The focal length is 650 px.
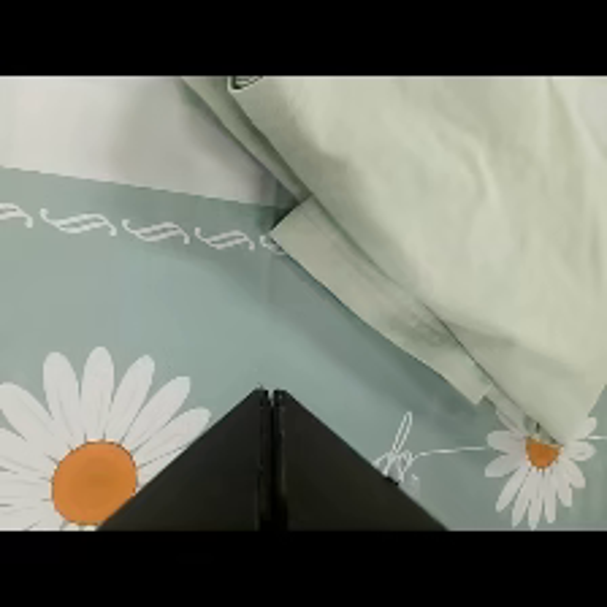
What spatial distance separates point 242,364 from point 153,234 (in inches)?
3.05

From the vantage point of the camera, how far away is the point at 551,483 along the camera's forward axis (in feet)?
1.500

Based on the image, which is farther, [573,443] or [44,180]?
[573,443]

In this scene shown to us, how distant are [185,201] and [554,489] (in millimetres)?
335

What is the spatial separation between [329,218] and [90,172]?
0.125m

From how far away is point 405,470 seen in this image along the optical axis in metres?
0.384

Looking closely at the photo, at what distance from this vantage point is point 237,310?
318 millimetres

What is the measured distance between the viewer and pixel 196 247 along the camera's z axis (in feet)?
0.998

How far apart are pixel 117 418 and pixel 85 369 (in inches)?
1.06

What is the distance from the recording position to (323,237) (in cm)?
34.1

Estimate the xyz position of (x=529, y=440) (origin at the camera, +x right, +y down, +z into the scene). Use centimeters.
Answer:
(16.8, 8.6, 44.2)

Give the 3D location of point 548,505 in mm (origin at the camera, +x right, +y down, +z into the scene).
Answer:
(187, 135, 457)

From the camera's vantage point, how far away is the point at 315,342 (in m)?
0.344

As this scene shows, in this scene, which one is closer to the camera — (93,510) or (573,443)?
(93,510)

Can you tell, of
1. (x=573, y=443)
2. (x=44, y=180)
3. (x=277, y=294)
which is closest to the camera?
(x=44, y=180)

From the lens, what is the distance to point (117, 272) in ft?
0.936

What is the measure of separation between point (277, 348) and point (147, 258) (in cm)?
8.2

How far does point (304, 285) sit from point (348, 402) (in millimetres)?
71

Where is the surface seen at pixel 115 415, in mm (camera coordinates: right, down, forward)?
(-74, 45, 288)

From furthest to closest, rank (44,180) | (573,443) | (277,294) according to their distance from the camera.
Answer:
(573,443) → (277,294) → (44,180)

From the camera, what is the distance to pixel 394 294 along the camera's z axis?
36.9cm

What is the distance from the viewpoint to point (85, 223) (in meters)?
0.277
